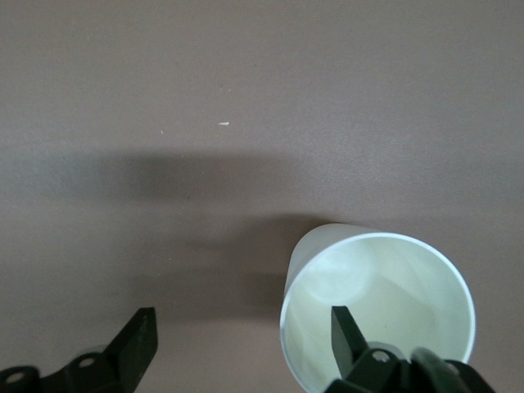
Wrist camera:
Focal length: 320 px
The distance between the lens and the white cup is 17.0cm.
